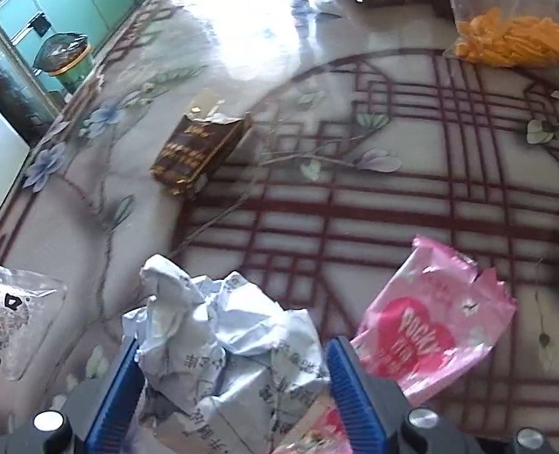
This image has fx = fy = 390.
Distance of the spot at (372, 287) from the lens? Tell me briefly. 9.2 inches, roughly.
How far would I have to move to get from the spot at (165, 72) to the pink snack wrapper at (421, 330) in a straight line? Answer in a sentence. My estimate is 14.9 inches.
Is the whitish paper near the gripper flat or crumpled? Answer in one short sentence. The paper is crumpled into a ball.
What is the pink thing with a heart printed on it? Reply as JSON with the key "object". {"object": "wrapper"}
Which is the far one, the spot at (188, 31) or the pink snack wrapper at (421, 330)? Answer in a sentence. The spot at (188, 31) is further away.
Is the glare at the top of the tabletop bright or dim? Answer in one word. Bright
How much distance lies between the spot at (537, 221) and the spot at (188, 31), point to point? Tell me briefly. 17.8 inches
